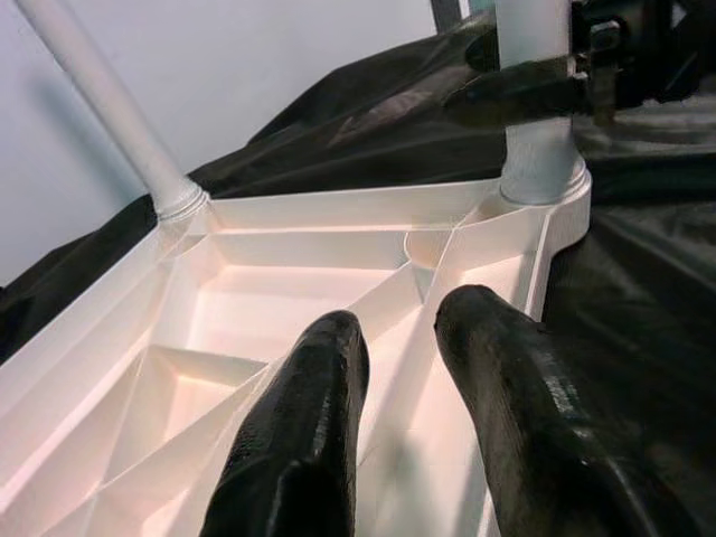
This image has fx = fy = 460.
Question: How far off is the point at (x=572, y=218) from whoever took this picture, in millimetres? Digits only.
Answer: 257

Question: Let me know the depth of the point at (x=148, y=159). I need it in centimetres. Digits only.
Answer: 39.4

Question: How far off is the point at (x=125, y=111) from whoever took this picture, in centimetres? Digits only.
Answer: 37.1

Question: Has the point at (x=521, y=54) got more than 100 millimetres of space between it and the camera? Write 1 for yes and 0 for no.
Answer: 1

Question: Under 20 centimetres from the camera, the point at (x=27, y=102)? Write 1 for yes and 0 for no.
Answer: 0

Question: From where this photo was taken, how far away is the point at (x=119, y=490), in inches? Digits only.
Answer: 7.8

